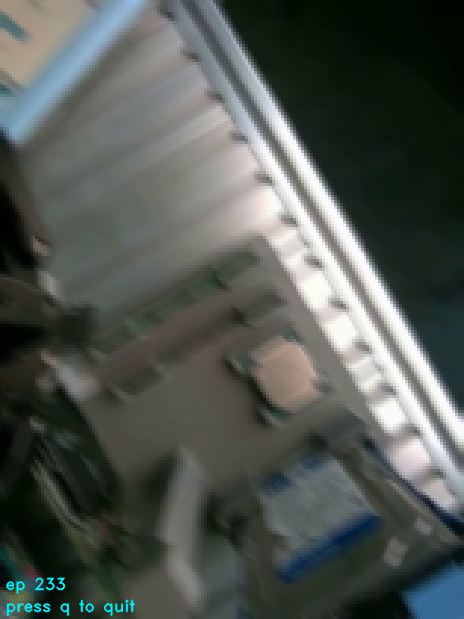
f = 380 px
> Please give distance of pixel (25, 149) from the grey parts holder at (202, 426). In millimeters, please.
253 mm
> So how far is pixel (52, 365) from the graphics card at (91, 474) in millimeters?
169 mm
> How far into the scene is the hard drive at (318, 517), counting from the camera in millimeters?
215 mm
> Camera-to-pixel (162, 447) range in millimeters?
301 mm
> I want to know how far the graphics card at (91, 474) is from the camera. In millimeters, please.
247 mm
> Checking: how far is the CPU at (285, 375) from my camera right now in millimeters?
288 mm
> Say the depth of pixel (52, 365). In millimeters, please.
110 mm
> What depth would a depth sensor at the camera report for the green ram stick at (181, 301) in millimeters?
284 mm
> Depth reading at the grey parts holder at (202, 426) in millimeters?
301 mm
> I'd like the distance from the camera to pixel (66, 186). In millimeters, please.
309 mm
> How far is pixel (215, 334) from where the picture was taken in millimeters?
301 mm
